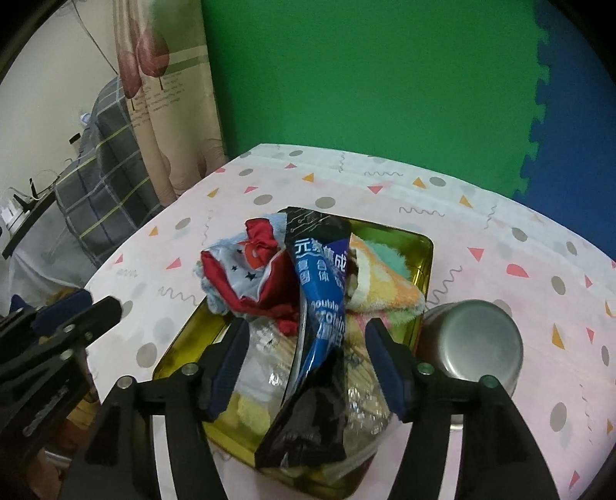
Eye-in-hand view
From where the camera stands, is point (328, 287) or the gold tray at pixel (426, 252) closer? Point (328, 287)
What's the camera depth reading for the blue-black protein sachet at pixel (320, 304)? 11.5 centimetres
Which is nearer to the camera, would you say: point (124, 195) or point (436, 308)? Point (436, 308)
